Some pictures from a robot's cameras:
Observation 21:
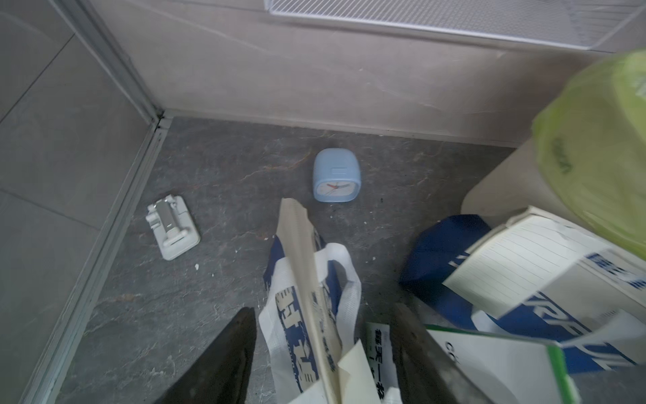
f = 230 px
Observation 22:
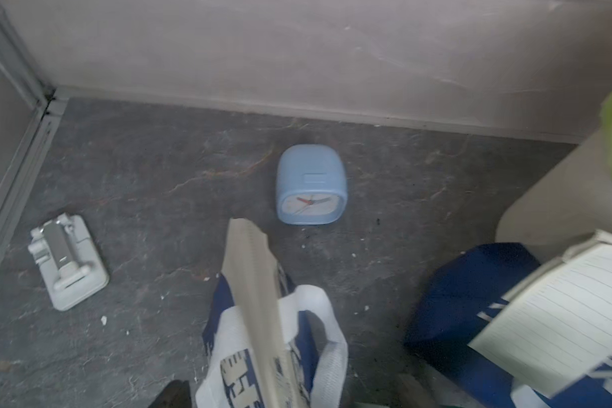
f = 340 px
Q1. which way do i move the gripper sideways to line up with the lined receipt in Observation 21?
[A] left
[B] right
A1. [B]

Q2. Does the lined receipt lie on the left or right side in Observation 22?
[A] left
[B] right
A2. [B]

